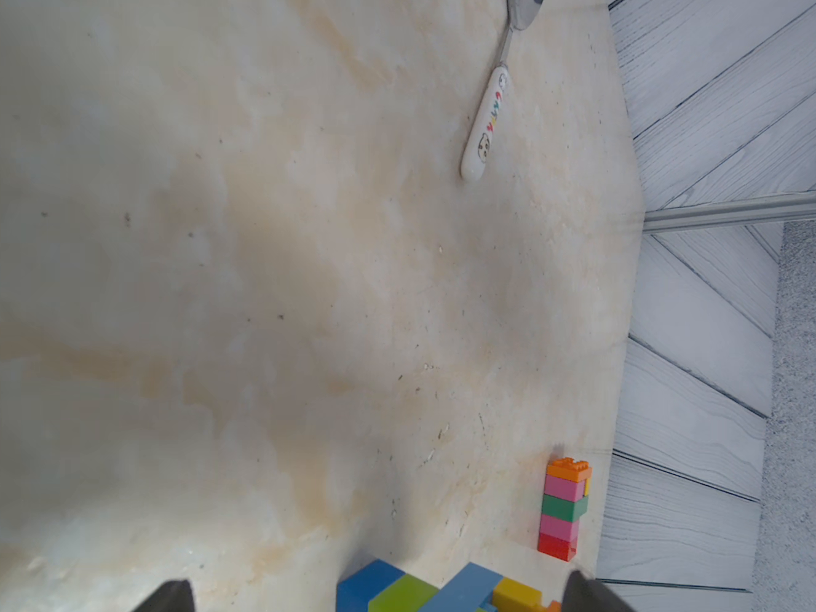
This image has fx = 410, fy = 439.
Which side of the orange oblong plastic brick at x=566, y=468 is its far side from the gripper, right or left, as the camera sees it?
right
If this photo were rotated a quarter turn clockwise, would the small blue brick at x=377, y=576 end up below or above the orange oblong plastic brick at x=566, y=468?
above
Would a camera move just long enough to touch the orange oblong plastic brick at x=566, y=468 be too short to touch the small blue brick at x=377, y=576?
no
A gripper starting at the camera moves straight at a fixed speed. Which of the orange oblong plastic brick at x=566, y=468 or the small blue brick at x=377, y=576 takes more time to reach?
the orange oblong plastic brick
